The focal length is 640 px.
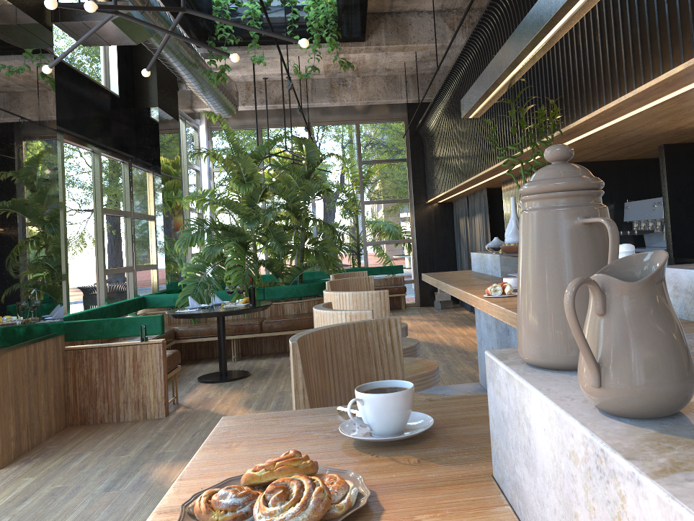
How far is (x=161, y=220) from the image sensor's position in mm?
8541

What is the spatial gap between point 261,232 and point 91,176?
2.42 meters

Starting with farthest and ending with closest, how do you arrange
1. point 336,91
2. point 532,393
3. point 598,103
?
point 336,91 → point 598,103 → point 532,393

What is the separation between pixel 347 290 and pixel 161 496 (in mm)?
1555

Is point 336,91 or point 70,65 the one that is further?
point 336,91

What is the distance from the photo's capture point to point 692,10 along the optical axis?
263cm

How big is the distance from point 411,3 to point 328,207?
5286 millimetres

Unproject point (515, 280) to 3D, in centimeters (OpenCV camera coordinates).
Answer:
(83, 10, 310)

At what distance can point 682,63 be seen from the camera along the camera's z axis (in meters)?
2.75

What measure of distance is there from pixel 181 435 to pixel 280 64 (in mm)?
6692

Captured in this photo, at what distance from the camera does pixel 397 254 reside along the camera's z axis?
12.8 metres

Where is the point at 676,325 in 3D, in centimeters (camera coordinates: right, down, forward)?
(24, 5, 45)

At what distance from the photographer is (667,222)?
17.6 ft

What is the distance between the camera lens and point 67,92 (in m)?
6.49

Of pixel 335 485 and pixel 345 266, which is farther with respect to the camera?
pixel 345 266

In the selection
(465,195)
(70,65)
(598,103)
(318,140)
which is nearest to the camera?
(598,103)

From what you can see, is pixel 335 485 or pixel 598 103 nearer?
pixel 335 485

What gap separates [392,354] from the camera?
1.87 m

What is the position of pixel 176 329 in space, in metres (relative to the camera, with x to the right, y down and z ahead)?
(-2.01, 0.81, 7.98)

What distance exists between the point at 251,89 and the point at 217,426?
11.4 meters

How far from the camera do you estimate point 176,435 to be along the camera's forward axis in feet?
16.5

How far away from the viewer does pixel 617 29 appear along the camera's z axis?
343 cm

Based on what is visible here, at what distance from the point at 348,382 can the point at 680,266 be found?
110 centimetres
